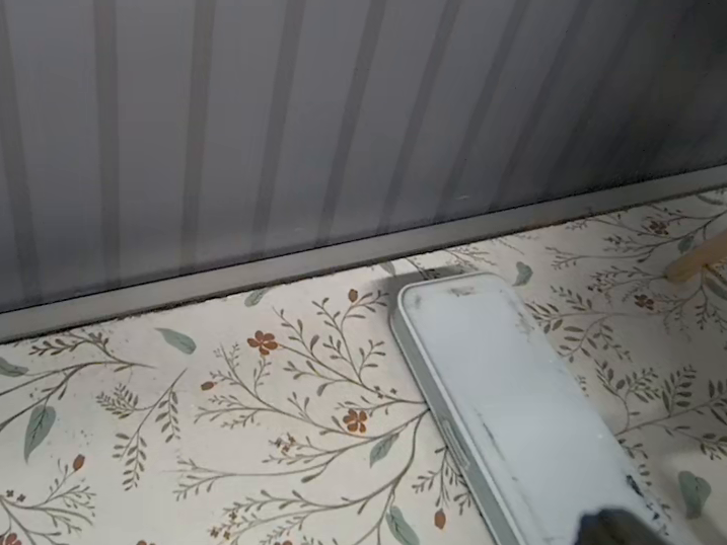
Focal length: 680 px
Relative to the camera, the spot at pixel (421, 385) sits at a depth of 0.465 metres.
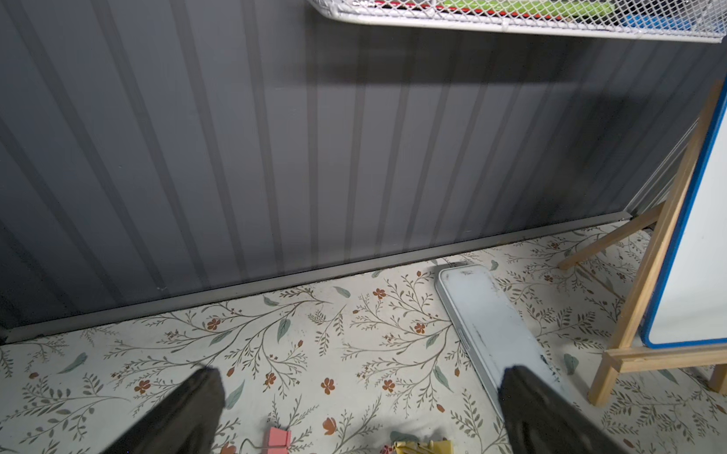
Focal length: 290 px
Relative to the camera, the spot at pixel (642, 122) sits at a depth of 0.527 metres.
